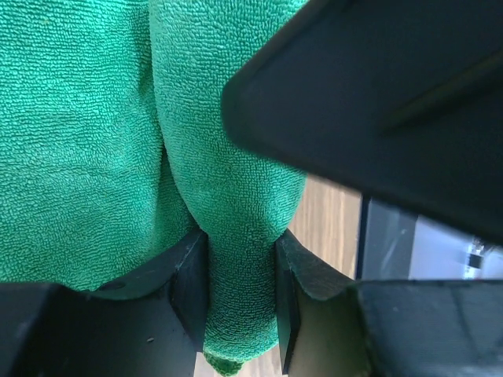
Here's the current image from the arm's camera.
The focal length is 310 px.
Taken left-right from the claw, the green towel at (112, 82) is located 44 millimetres left.
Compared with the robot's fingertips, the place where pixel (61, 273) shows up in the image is lower.
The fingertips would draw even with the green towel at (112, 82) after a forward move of 17 millimetres.
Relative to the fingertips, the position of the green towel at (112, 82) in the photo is higher.
